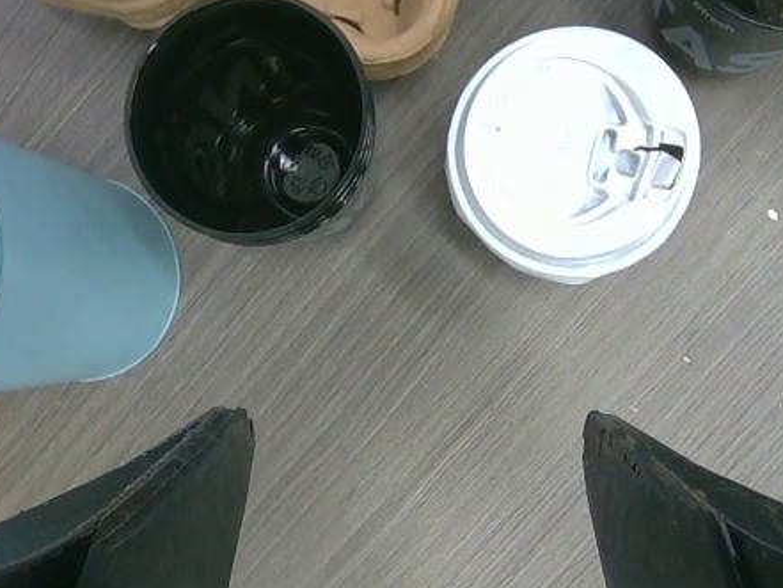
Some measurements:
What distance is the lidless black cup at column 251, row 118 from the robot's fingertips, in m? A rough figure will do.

About 0.22 m

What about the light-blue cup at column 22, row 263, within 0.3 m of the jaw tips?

Yes

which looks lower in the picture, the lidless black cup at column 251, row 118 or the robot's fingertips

The robot's fingertips

